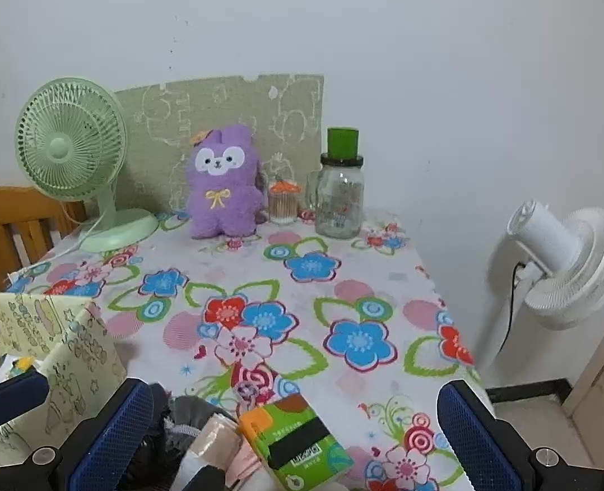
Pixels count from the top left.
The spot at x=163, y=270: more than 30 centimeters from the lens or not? Yes.
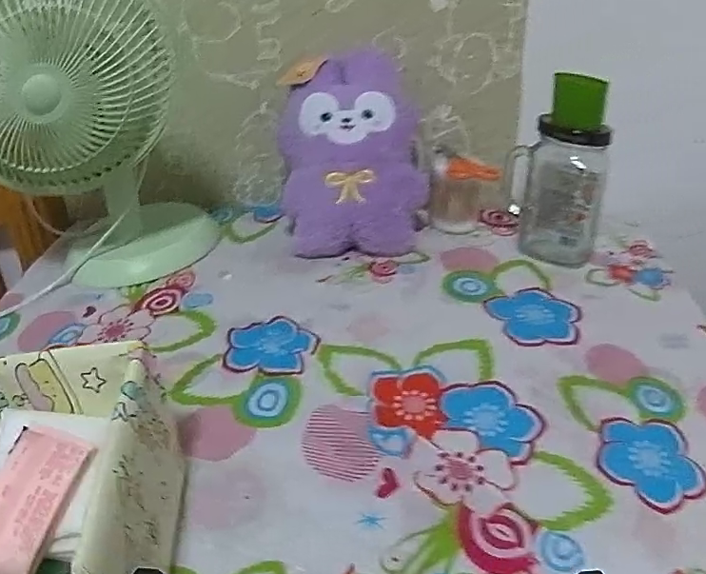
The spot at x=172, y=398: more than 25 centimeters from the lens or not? Yes.
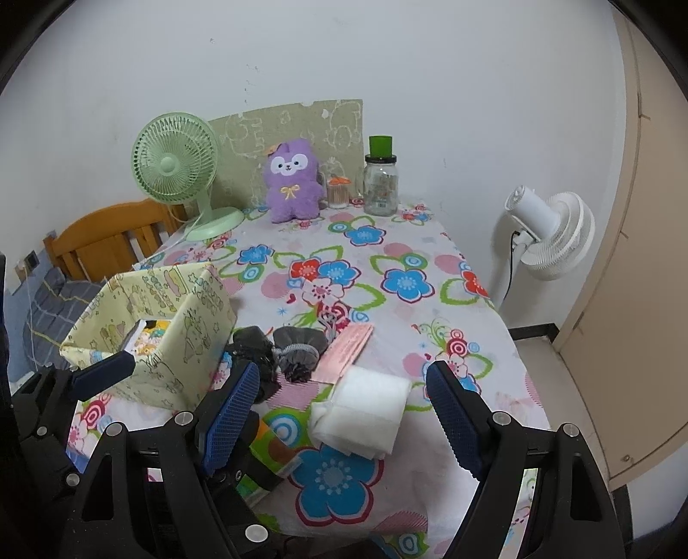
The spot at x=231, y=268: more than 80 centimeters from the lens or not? No.
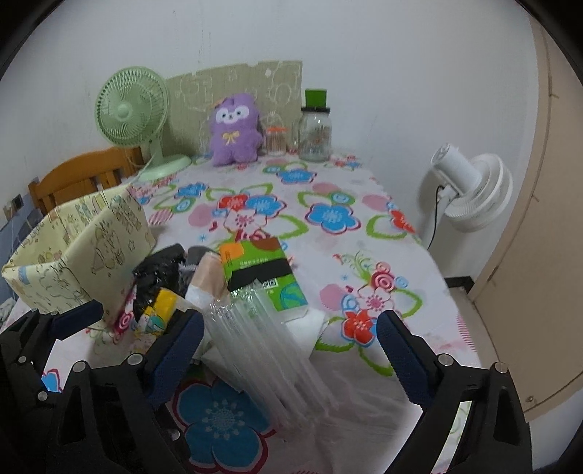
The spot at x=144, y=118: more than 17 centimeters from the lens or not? Yes.
